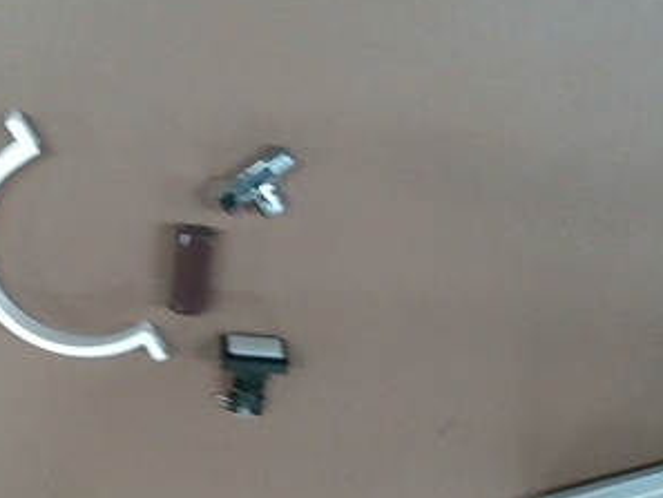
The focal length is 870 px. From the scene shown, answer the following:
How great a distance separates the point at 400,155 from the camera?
0.639 m

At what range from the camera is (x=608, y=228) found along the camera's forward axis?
0.686 m

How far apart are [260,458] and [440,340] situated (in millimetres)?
173

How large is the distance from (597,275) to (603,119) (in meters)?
0.120

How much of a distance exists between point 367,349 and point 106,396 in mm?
206

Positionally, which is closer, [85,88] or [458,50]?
[85,88]

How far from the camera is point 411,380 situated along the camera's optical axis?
27.29 inches

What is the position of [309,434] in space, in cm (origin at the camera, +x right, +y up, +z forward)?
(-1.8, -15.0, 69.1)

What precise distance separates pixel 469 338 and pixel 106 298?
11.18 inches

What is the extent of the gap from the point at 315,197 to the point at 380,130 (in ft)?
0.213

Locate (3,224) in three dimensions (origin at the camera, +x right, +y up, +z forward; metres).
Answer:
(-0.232, 0.018, 0.599)

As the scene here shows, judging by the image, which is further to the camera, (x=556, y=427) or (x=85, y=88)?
(x=556, y=427)

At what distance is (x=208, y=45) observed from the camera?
0.593m

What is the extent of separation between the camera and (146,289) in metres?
0.631

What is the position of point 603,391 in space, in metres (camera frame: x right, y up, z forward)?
(0.223, -0.119, 0.729)

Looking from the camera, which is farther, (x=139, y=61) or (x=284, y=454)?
(x=284, y=454)

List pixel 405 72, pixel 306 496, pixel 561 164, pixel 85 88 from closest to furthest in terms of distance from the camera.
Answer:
pixel 85 88, pixel 405 72, pixel 561 164, pixel 306 496

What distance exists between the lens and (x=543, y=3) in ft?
2.059

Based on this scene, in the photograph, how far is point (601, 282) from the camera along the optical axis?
699 millimetres

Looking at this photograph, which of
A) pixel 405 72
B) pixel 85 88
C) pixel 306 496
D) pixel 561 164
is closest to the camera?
pixel 85 88

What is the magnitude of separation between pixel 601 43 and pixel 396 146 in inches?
6.20

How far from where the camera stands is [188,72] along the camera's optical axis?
59.5 cm

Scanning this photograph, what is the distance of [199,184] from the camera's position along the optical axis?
0.617 m
